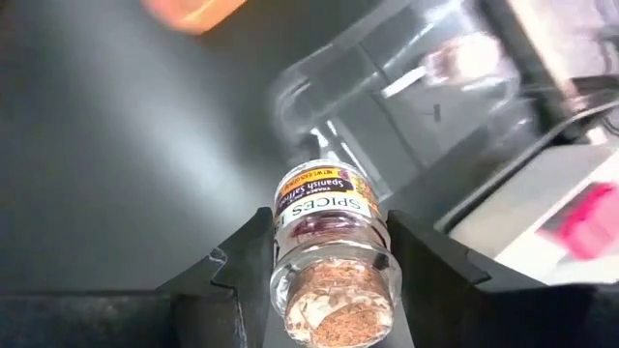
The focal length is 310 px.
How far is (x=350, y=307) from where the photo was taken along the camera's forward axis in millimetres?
79

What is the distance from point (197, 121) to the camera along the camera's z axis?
0.30 metres

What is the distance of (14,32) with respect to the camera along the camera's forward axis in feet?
0.89

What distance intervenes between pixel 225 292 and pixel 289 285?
0.03 metres

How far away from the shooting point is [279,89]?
30.7 cm

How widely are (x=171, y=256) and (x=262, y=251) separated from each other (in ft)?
0.90

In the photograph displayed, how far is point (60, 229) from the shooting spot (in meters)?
0.30

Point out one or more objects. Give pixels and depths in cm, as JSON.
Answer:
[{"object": "cork lid", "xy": [340, 303], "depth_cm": 7.9}, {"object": "tiny cork-lidded jar", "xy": [324, 243], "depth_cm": 8.6}]

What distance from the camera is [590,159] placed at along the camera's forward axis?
29.2 centimetres

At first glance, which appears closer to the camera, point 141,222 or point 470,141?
point 141,222

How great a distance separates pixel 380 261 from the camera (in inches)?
3.36

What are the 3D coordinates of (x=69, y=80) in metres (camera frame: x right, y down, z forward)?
(-0.214, -0.083, 0.281)

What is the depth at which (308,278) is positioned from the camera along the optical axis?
0.265 ft

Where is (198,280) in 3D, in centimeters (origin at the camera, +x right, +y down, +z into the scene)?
(-2.1, 2.1, 6.1)

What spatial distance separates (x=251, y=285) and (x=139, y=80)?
0.927ft

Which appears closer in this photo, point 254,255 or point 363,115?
point 254,255

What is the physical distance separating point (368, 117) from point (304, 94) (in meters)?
0.07
